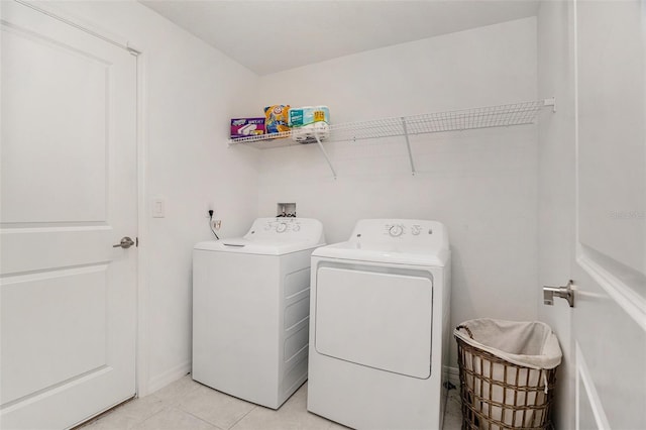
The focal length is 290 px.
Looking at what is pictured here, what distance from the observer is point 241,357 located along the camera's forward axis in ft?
5.98

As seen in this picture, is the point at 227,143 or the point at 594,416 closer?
the point at 594,416

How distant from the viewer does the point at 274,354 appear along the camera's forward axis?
5.70ft

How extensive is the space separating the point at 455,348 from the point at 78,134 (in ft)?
8.86

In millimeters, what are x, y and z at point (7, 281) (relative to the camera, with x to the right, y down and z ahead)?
(-1439, 302, 1335)

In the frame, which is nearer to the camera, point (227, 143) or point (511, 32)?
point (511, 32)

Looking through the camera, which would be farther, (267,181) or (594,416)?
(267,181)

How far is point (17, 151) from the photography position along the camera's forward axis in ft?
4.48

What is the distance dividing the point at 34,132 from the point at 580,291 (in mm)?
2132

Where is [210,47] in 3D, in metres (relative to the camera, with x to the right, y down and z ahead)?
(-0.89, -1.32, 2.31)

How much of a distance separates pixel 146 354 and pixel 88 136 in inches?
52.9

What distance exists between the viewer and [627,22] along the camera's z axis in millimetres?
329

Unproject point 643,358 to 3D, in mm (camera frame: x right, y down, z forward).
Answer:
(309, 139, 282)

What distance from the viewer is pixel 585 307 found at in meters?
0.50

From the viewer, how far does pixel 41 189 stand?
1.44 m

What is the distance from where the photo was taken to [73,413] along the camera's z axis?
1535mm

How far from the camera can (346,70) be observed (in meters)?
2.45

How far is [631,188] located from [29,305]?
209 centimetres

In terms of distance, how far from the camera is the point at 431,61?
2.16 m

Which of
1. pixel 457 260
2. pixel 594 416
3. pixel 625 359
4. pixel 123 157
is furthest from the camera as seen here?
pixel 457 260

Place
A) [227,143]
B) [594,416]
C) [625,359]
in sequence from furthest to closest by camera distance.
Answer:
[227,143]
[594,416]
[625,359]

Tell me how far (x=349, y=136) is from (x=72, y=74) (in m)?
1.77

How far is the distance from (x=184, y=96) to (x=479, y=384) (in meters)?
2.50
